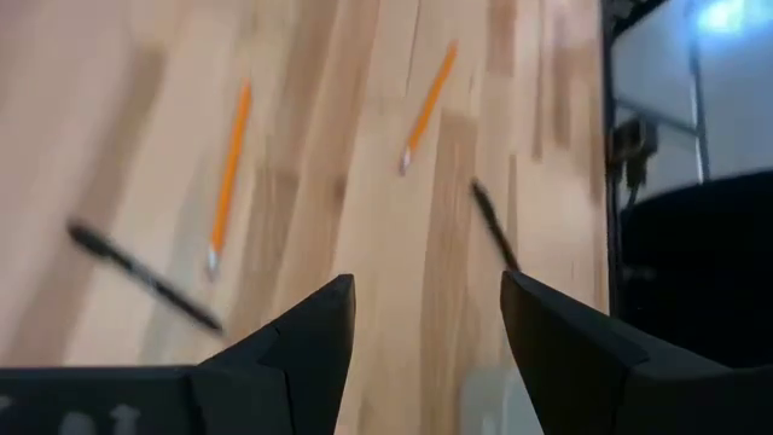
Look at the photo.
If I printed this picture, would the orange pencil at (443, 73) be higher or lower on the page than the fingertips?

In the picture, the orange pencil at (443, 73) appears higher than the fingertips.

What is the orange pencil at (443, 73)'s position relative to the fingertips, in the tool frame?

Getting the fingertips onto the orange pencil at (443, 73) requires moving 4.9 cm to the right, 6.2 cm up and 37.4 cm forward.

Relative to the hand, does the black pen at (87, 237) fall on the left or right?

Horizontally, the black pen at (87, 237) is offset from the gripper to the left.

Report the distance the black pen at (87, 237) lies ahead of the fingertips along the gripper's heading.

The forward distance from the fingertips along the approach axis to the black pen at (87, 237) is 16.9 cm.

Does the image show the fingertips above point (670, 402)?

Yes.

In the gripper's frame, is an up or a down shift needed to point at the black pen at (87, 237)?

In the gripper's own frame, the vertical direction toward the black pen at (87, 237) is down.

